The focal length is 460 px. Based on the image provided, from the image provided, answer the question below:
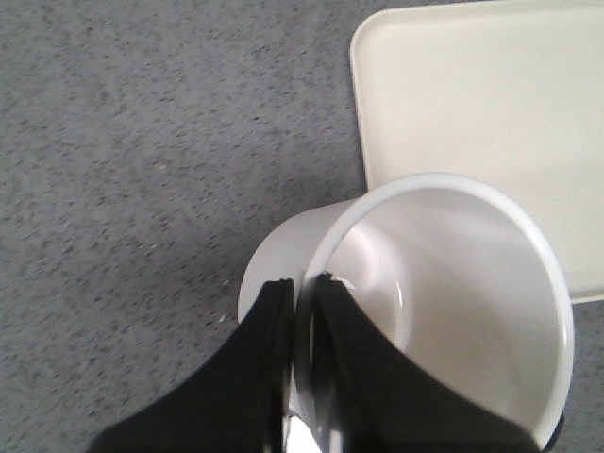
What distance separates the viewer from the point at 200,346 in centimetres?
28.7

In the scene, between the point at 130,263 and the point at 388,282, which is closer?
the point at 388,282

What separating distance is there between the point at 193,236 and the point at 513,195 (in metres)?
0.220

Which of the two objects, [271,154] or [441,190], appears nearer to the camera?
[441,190]

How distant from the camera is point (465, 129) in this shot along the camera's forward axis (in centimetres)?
33.2

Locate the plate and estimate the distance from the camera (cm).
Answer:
(491,124), 33.4 cm

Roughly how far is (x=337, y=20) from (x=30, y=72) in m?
0.221

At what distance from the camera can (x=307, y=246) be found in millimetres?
121

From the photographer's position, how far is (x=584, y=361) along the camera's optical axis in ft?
0.987

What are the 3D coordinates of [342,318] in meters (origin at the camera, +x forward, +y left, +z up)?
(0.093, -0.008, -0.023)

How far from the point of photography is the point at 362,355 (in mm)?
79

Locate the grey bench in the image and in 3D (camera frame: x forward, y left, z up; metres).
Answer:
[142, 170], at (0.311, 0.107, 0.024)

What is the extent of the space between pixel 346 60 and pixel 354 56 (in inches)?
0.57

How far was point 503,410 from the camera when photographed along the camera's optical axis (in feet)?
0.476

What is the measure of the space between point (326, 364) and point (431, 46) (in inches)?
12.16

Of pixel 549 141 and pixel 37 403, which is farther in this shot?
pixel 549 141

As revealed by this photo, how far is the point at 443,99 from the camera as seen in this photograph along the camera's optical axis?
1.105 ft

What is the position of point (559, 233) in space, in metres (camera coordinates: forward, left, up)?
(0.318, -0.175, -0.019)

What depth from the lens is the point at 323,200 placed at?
1.030 ft
